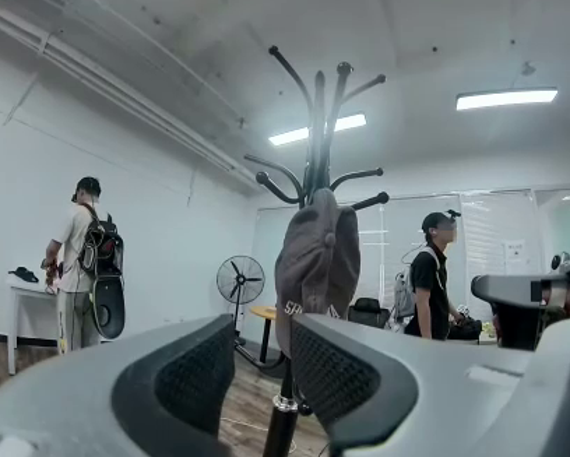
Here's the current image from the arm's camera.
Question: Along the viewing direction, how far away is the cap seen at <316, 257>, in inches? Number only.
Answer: 10.7

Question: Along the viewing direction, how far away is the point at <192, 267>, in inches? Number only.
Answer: 117.8

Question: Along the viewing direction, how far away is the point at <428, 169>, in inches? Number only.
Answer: 113.4

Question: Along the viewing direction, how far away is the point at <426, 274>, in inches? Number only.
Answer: 47.8

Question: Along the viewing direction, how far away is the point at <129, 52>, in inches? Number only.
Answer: 66.0

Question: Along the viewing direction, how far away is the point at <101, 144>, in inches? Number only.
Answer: 72.6

